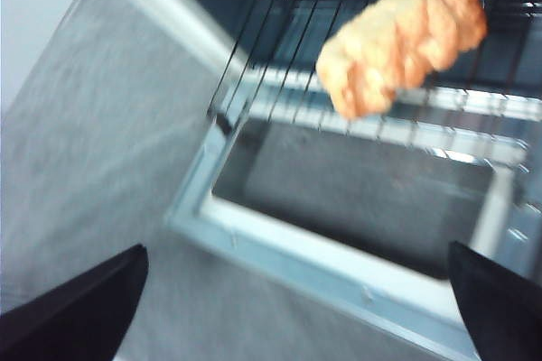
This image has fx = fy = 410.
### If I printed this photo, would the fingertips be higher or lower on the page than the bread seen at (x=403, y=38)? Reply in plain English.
In the photo, the fingertips appear lower than the bread seen at (x=403, y=38).

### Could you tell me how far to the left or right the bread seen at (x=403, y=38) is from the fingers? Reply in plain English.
My estimate is 2.4 inches right.

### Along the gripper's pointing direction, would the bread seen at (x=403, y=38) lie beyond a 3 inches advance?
Yes

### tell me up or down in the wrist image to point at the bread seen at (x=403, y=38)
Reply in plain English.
Nudge it up.

